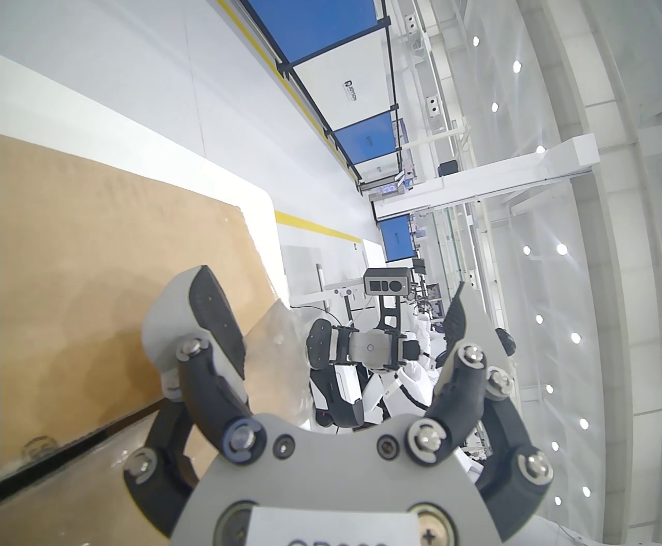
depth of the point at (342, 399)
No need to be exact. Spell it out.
One hundred sixty-nine centimetres.
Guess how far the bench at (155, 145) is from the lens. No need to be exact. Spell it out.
Thirty-three centimetres.
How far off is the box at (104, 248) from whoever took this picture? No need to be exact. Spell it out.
Eleven centimetres.
